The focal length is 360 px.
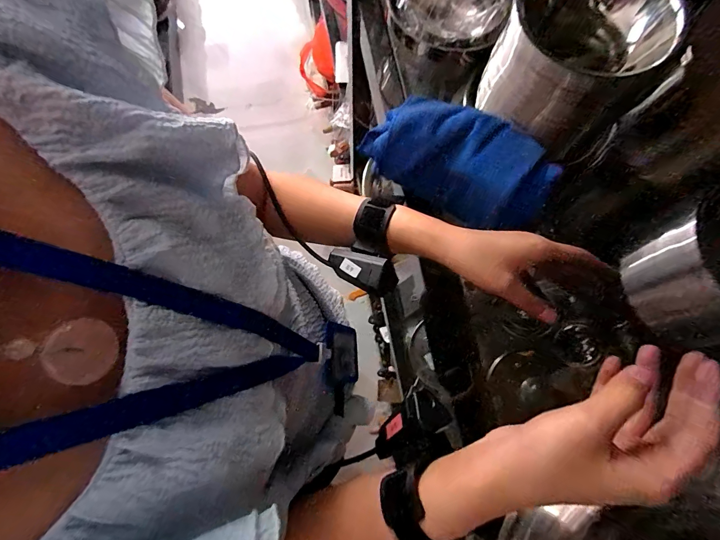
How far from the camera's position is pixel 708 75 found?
1.186 feet

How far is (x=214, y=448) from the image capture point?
0.605 feet

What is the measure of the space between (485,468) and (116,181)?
0.258m

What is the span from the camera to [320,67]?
1.471 m

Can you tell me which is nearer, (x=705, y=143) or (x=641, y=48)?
(x=641, y=48)

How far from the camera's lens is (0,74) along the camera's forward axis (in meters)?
0.149

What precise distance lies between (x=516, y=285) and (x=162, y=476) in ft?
0.896

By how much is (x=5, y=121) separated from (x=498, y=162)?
0.355 metres

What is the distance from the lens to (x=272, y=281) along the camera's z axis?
25.1 centimetres

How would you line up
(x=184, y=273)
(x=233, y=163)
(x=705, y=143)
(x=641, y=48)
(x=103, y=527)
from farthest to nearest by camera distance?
(x=705, y=143)
(x=641, y=48)
(x=233, y=163)
(x=184, y=273)
(x=103, y=527)

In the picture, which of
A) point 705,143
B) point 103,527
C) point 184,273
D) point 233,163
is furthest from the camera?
point 705,143

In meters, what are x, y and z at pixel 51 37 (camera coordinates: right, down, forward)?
(-0.140, -0.105, 0.163)

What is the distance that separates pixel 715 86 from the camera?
36.2cm

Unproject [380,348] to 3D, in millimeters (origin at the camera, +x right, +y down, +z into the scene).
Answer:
(75, 278, 1267)

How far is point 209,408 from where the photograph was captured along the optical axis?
0.666ft

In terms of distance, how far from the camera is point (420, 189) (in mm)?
406

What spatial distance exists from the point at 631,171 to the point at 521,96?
0.762ft

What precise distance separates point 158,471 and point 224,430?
3.7 cm

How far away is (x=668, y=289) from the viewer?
34.4 centimetres

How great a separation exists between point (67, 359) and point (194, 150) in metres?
0.122

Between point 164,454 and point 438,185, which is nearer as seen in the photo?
point 164,454

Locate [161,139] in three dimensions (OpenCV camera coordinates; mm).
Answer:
(-102, -67, 183)

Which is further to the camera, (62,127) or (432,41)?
(432,41)
